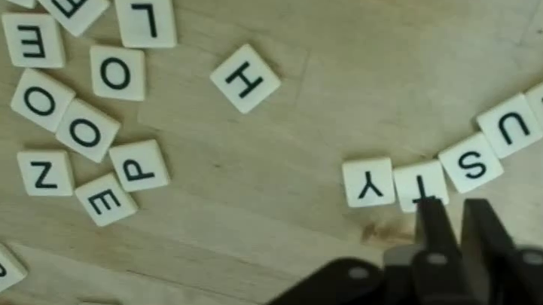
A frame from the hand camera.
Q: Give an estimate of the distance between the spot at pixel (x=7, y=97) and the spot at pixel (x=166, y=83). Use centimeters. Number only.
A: 6.2
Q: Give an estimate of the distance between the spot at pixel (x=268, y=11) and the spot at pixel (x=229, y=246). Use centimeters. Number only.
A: 9.6
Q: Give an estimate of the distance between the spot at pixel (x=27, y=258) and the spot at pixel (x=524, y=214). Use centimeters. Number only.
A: 20.8
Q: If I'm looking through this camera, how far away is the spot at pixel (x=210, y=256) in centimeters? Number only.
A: 23.6
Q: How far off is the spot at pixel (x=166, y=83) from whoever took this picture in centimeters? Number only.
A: 21.2
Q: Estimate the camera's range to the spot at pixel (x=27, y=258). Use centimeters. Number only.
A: 25.2
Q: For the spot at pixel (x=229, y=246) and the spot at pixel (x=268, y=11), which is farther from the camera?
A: spot at pixel (x=229, y=246)
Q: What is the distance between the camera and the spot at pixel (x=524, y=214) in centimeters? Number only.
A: 20.2
